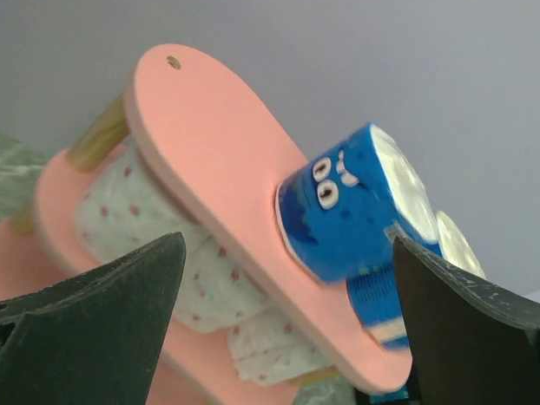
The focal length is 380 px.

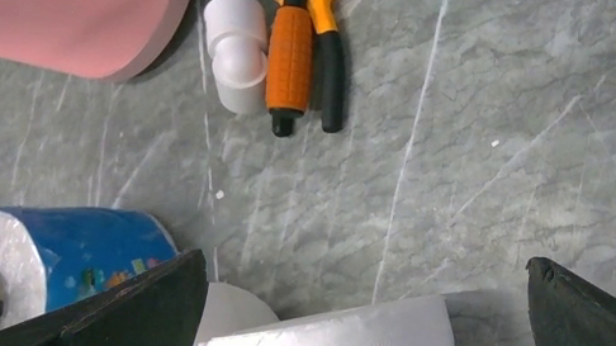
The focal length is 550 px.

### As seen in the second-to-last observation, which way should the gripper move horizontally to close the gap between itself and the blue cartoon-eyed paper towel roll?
Right

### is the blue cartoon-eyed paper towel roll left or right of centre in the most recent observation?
Left

